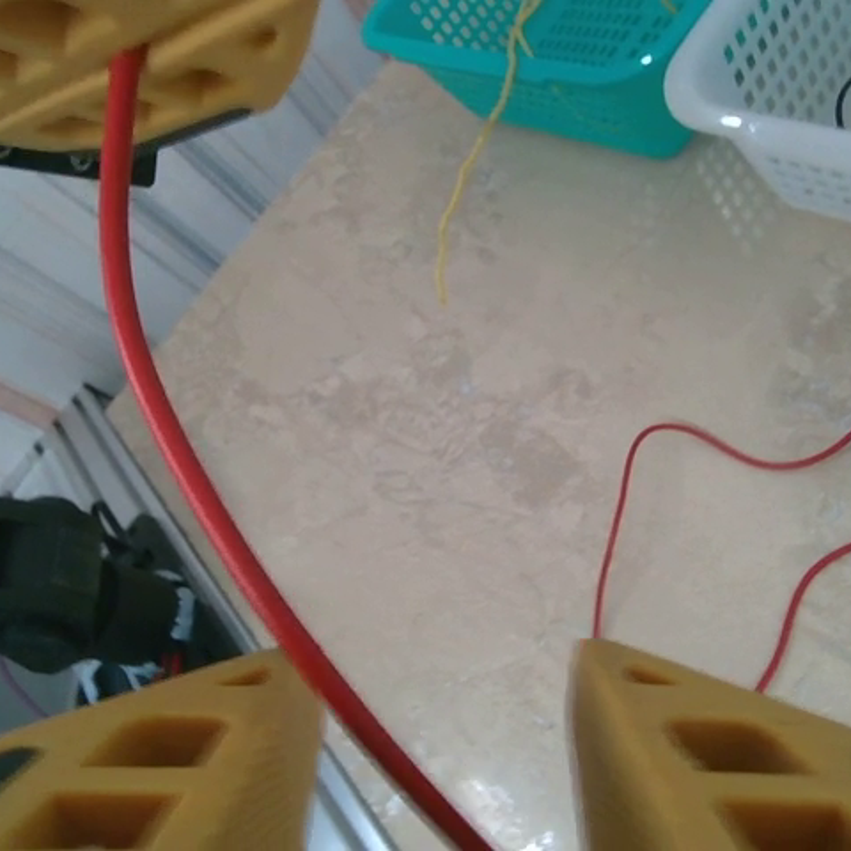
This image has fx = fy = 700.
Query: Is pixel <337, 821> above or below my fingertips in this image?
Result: Pixel <337, 821> appears below the fingertips in the image.
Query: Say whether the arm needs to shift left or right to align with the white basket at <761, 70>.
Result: Going by the photo, right.
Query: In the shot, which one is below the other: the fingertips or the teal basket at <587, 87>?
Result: The fingertips appear below the teal basket at <587, 87> in the shot.
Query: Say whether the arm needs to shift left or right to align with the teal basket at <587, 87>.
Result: Going by the photo, right.
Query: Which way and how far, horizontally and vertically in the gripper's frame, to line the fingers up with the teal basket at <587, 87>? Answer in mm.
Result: Move 71 millimetres right and 65 millimetres up.
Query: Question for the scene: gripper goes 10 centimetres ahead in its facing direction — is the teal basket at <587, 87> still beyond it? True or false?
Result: True
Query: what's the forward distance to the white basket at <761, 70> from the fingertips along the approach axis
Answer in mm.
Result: Approximately 329 millimetres.
